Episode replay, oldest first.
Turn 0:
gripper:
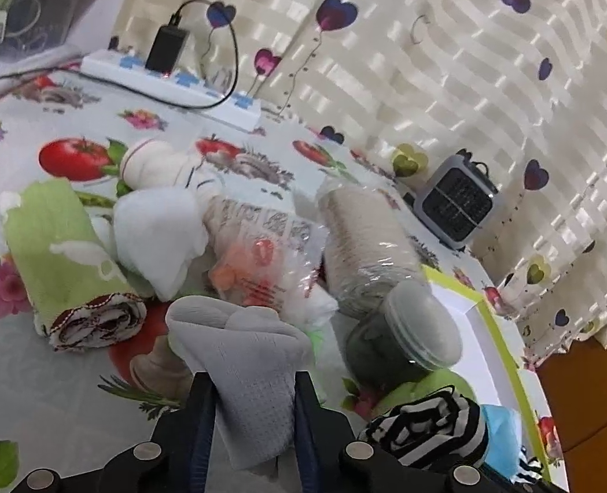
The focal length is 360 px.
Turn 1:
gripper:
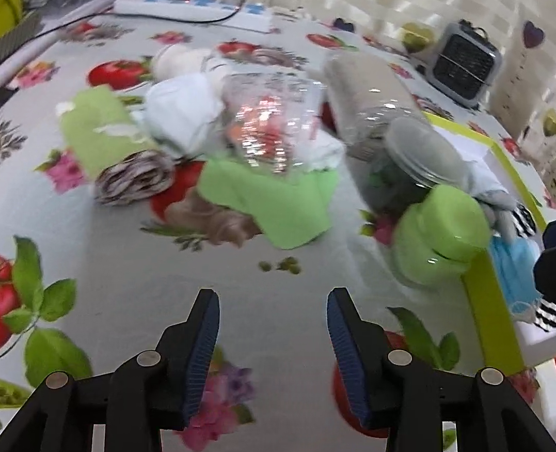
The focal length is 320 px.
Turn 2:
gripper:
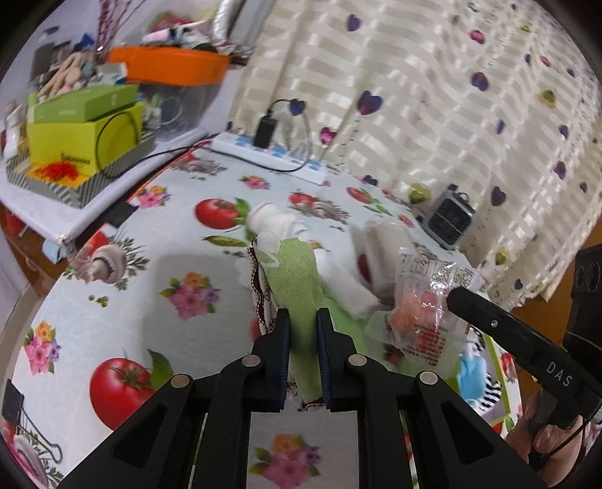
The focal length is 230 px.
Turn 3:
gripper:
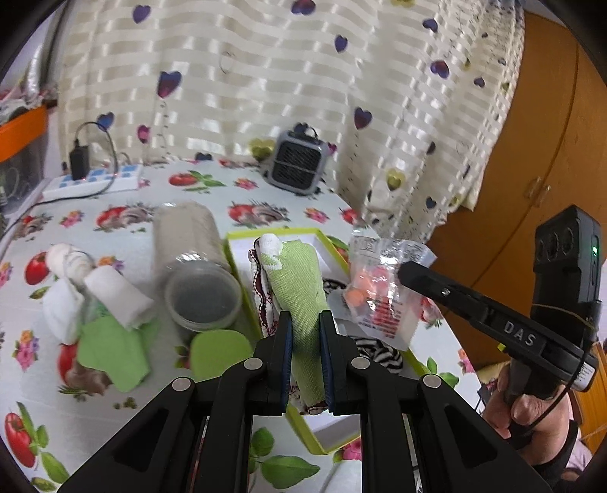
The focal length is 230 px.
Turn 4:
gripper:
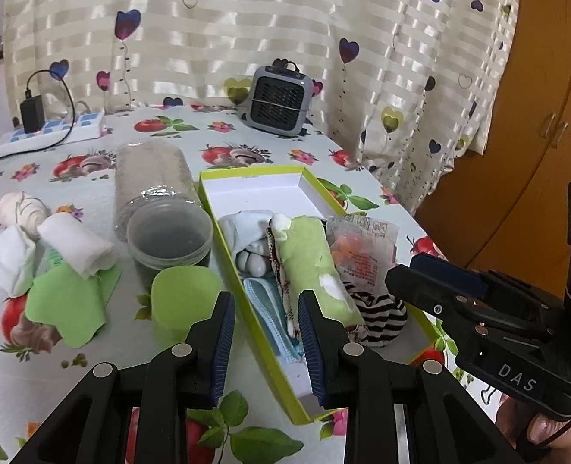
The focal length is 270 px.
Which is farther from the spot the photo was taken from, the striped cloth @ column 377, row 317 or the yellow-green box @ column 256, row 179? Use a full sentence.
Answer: As for the striped cloth @ column 377, row 317 and the yellow-green box @ column 256, row 179, the farther away is the yellow-green box.
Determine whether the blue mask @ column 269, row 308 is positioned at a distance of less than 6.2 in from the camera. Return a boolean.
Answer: false
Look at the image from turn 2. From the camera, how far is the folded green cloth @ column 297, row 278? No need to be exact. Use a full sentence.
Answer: The distance from the camera to the folded green cloth @ column 297, row 278 is 5 in.
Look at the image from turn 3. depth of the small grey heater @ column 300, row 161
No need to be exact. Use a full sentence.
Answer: The small grey heater @ column 300, row 161 has a depth from the camera of 19 in.
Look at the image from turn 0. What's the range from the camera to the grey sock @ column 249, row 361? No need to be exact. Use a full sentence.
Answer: The grey sock @ column 249, row 361 is at a depth of 4 in.
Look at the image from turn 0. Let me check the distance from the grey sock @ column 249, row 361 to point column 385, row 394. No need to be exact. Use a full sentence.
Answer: Between the grey sock @ column 249, row 361 and point column 385, row 394, the distance is 6 in.
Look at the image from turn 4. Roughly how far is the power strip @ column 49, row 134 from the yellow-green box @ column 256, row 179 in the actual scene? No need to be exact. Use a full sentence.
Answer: The distance separating the power strip @ column 49, row 134 and the yellow-green box @ column 256, row 179 is roughly 16 in.
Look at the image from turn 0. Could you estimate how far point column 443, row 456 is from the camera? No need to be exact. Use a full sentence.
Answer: Point column 443, row 456 has a depth from the camera of 5 in.
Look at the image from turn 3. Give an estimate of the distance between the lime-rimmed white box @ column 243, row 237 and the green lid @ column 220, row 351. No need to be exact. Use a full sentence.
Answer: In the real scene, the lime-rimmed white box @ column 243, row 237 and the green lid @ column 220, row 351 are separated by 7 in, point to point.
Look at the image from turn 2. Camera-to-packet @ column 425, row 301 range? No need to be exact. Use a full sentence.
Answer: From the lens, the packet @ column 425, row 301 is about 5 in away.
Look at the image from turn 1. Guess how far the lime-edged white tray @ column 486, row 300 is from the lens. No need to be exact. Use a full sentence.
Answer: From the lens, the lime-edged white tray @ column 486, row 300 is about 8 in away.
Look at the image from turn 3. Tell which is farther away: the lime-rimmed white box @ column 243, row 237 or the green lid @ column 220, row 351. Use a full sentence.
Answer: Comparing how far the lime-rimmed white box @ column 243, row 237 and the green lid @ column 220, row 351 are from the camera, the farther is the lime-rimmed white box.
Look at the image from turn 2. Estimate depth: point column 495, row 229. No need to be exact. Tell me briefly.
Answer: Point column 495, row 229 is at a depth of 21 in.
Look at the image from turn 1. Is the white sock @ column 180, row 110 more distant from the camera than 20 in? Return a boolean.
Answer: false
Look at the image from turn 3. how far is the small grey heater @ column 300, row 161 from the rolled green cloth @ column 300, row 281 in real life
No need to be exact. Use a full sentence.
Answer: The rolled green cloth @ column 300, row 281 and the small grey heater @ column 300, row 161 are 16 in apart.
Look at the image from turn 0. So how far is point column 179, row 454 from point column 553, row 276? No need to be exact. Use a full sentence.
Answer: distance from point column 179, row 454 to point column 553, row 276 is roughly 37 in
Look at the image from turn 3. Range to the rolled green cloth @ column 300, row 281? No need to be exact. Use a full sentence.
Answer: Relative to the camera, the rolled green cloth @ column 300, row 281 sits at a depth of 5 in.
